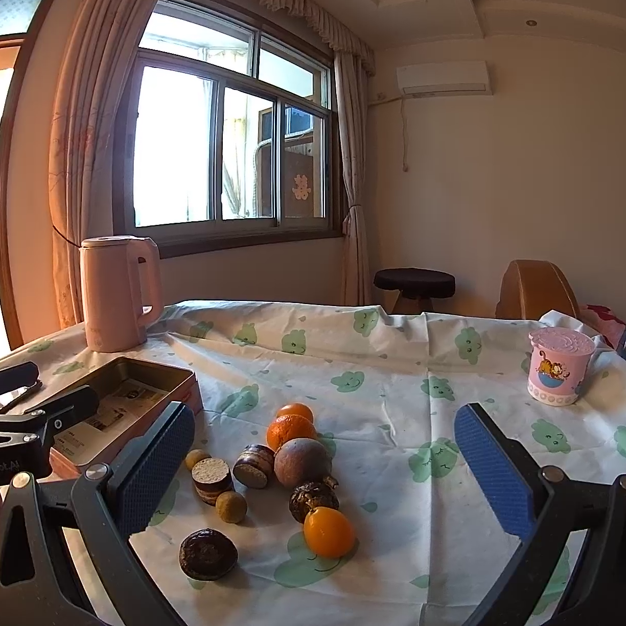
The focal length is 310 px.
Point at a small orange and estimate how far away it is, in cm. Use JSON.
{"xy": [296, 408], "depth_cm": 31.8}
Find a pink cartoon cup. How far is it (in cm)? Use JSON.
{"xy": [563, 352], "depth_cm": 30.7}
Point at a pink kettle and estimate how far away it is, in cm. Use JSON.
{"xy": [117, 322], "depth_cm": 50.2}
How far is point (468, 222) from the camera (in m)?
2.23
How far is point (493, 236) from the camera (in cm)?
214.9
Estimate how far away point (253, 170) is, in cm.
180.1
